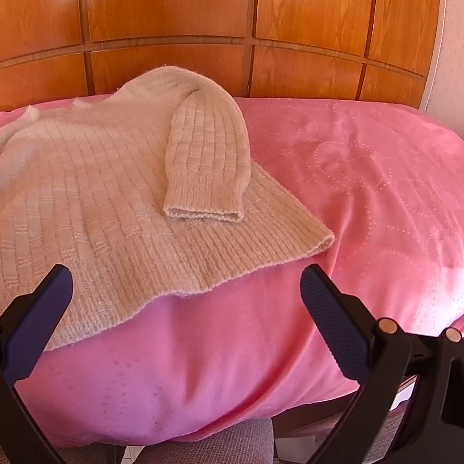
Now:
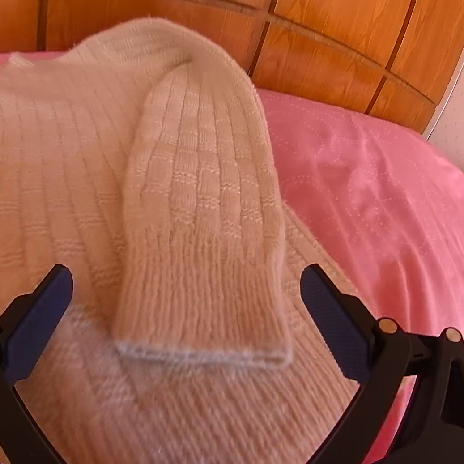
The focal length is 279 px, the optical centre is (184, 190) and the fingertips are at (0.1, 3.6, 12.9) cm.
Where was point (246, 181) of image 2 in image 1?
[230, 153]
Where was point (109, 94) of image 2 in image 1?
[149, 118]
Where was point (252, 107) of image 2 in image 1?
[234, 113]
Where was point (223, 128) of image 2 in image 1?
[219, 128]
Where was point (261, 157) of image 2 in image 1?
[240, 141]
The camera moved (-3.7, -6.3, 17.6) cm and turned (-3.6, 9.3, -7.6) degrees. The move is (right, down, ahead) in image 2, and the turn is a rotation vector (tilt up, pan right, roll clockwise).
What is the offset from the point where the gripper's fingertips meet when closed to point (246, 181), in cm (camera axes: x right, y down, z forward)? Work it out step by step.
In image 1: (230, 153)
Lens distortion: small
Without the rotation = (230, 153) rotated by (3.6, -9.3, 7.6) degrees = (190, 139)
Disparity in x = 190 − 246 = -56 px
Pixels from centre = 190 − 184 = 6 px
Depth = (focal length × move right − pixels from centre × move ahead) ÷ disparity = (279 × (-3.7) − 6 × 17.6) ÷ (-56) = (-1032.3 − 105.6) ÷ (-56) = -1137.9 ÷ (-56) = 20.3 cm
Right of the camera = (x − centre x) × depth ÷ focal length = (246 − 184) × 20.3 ÷ 279 = 4.5 cm
Down from the camera = (y − centre y) × depth ÷ focal length = (181 − 190) × 20.3 ÷ 279 = -0.7 cm
Offset = (right, down, depth) − fingertips = (4.5, -0.7, 20.3) − (0.1, 3.6, 12.9) = (4.4, -4.3, 7.4) cm
Would closing now pinch that exact spot? no
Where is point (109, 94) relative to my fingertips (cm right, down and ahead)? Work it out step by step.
In image 1: (149, 118)
Lens distortion: small
Without the rotation = (149, 118) rotated by (3.6, -9.3, 7.6) degrees = (112, 89)
Disparity in y = 89 − 94 = -5 px, too small to triangulate
Depth by eye ≈ 28.9 cm
Right of the camera ≈ -8.3 cm
Down from the camera ≈ -10.7 cm
Offset = (right, down, depth) − fingertips = (-8.3, -10.7, 28.9) − (0.1, 3.6, 12.9) = (-8.4, -14.3, 16.0) cm
Would closing now pinch that exact spot? no
